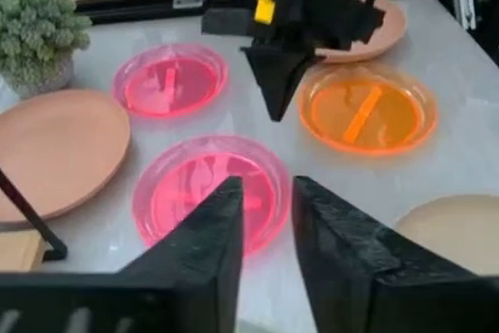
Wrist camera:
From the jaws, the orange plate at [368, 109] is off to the right as seen in the photo.
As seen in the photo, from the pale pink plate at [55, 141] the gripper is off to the right.
